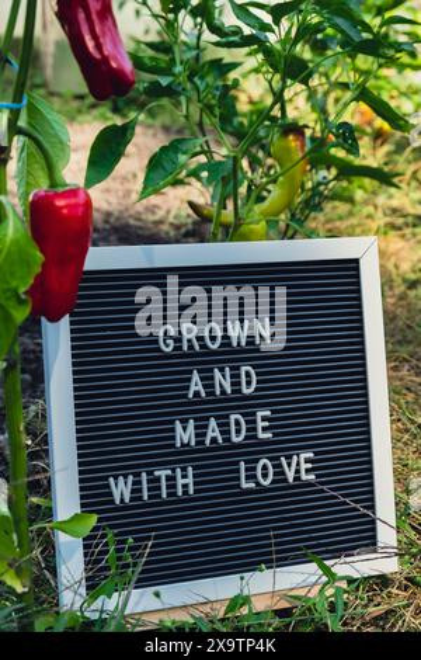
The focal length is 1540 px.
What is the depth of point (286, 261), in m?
1.20
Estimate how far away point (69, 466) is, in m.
1.11
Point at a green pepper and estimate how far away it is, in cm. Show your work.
Position in the image: (286, 180)
Opposite edges: (272, 216), (298, 128)
Size in the image = √((298 − 272)² + (216 − 128)²) = 92 px
True size ≈ 8.6 cm
Distance from the camera = focal length × true size ÷ size in the image = 1540 × 8.6 ÷ 92 = 144.0 cm
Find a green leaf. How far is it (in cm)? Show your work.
Position in the image: (31, 153)
Opposite edges: (25, 215), (48, 104)
Size in the image = √((48 − 25)² + (215 − 104)²) = 113 px
True size ≈ 7.8 cm
Distance from the camera = focal length × true size ÷ size in the image = 1540 × 7.8 ÷ 113 = 106.3 cm
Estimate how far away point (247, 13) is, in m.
1.25
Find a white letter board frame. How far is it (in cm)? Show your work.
Position in the image: (70, 451)
Opposite edges: (68, 608), (373, 238)
Size in the image = √((373 − 68)² + (608 − 238)²) = 480 px
True size ≈ 36.0 cm
Distance from the camera = focal length × true size ÷ size in the image = 1540 × 36.0 ÷ 480 = 115.5 cm
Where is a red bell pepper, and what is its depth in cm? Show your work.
Position in the image: (59, 247)
Opposite edges: (52, 320), (65, 188)
Size in the image = √((65 − 52)² + (320 − 188)²) = 133 px
True size ≈ 8.8 cm
Distance from the camera = focal length × true size ÷ size in the image = 1540 × 8.8 ÷ 133 = 101.9 cm
